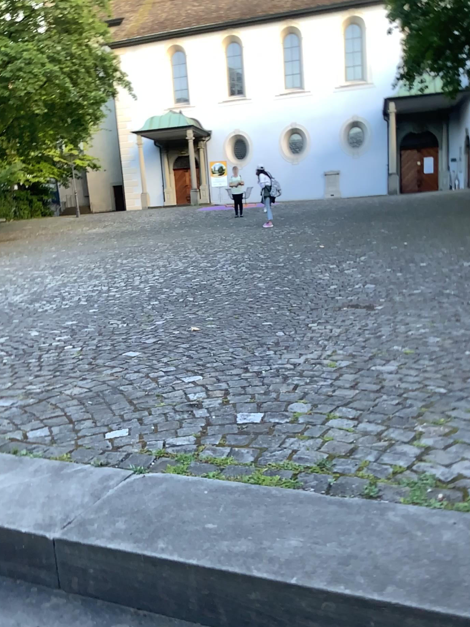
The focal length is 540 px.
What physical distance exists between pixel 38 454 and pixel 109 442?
236 millimetres

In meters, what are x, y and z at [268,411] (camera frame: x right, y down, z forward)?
(0.13, 0.37, 2.06)

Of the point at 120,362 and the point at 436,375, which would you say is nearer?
the point at 436,375

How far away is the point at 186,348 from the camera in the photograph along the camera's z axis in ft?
10.7

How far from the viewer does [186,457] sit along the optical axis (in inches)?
66.5

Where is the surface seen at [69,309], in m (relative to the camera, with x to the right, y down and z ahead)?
(-1.50, -0.03, 4.88)

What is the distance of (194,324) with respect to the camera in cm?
394

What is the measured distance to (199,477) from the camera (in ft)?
5.05

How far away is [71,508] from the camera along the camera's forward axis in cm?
142

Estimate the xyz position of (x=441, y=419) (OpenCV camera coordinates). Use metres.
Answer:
(0.69, 0.35, 1.81)

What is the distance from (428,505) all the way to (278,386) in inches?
45.1

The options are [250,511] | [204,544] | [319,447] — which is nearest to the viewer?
[204,544]

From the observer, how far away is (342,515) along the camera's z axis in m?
1.26

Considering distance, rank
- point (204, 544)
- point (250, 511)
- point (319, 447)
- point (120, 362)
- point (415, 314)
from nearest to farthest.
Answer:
point (204, 544), point (250, 511), point (319, 447), point (120, 362), point (415, 314)

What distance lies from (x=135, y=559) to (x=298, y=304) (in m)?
3.37

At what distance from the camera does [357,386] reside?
89.9 inches

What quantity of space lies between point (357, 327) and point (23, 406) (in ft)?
6.75

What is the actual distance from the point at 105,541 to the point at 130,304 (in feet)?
12.3

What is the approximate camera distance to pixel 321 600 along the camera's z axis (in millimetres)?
1033

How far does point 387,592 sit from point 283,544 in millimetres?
249

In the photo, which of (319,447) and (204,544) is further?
(319,447)

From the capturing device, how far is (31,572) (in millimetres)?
1334
